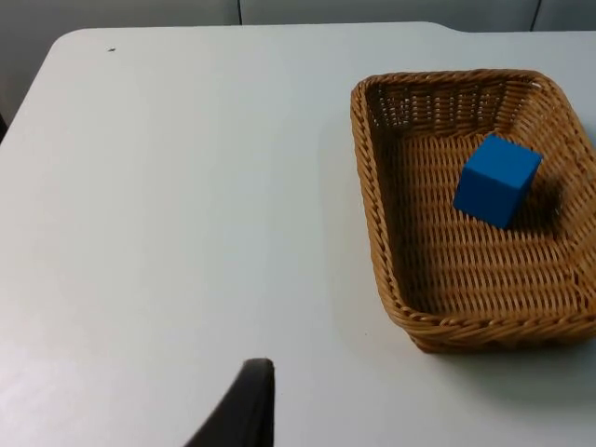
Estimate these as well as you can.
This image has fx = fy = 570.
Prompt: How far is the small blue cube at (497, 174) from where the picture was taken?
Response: 48 centimetres

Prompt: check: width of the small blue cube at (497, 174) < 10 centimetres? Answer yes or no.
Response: yes

